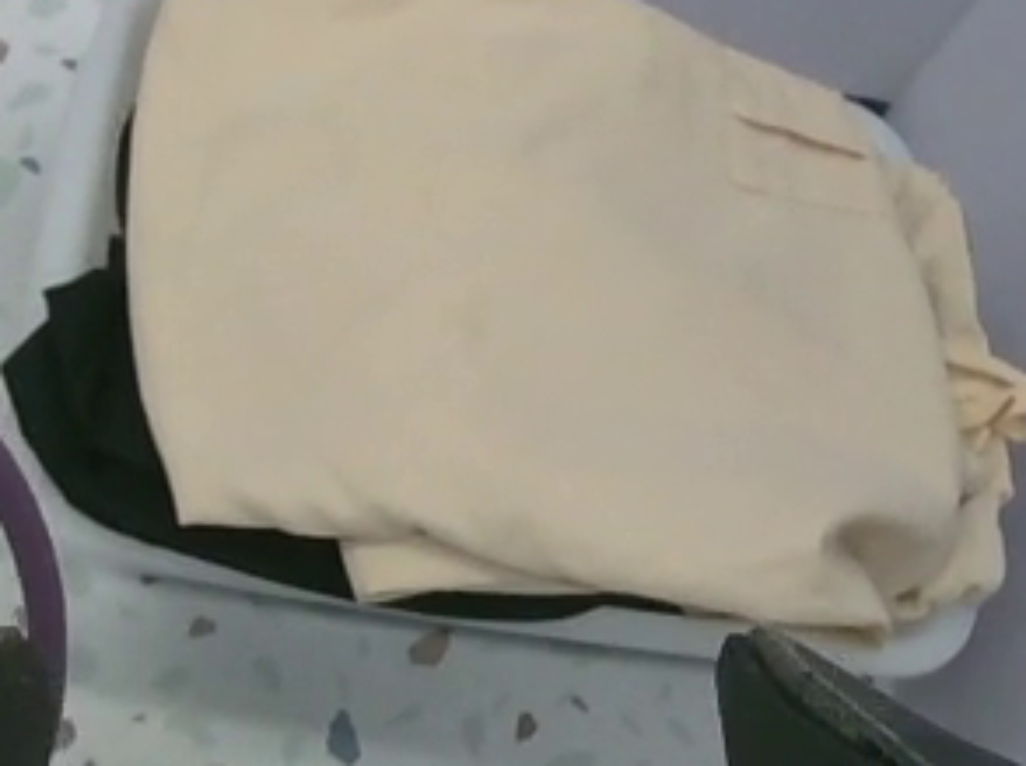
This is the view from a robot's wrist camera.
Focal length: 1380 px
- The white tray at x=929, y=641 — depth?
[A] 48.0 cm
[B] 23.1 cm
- A
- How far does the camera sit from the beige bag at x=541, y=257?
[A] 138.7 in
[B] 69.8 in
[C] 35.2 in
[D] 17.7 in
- D
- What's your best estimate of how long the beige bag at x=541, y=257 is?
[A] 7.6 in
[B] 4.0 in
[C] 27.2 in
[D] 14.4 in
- D
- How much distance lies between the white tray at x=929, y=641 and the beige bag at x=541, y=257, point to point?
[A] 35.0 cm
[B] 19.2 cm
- B
